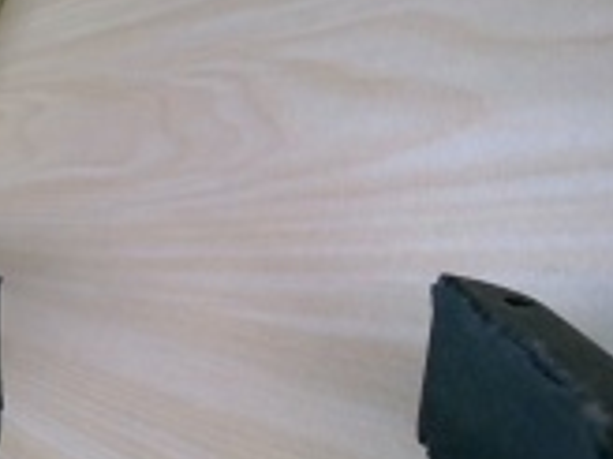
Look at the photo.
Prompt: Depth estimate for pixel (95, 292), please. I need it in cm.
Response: About 24 centimetres from the camera.

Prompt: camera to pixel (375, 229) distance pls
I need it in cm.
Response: That's 18 centimetres.

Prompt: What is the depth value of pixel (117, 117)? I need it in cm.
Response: It's about 28 centimetres away.

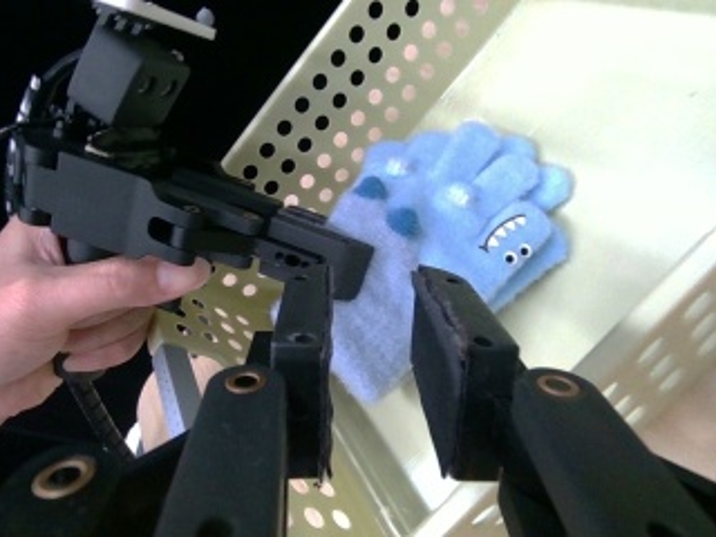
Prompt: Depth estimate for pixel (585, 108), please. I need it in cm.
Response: About 23 centimetres from the camera.

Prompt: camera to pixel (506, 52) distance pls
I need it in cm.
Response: That's 27 centimetres.

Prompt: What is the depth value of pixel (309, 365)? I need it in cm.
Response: It's about 7 centimetres away.

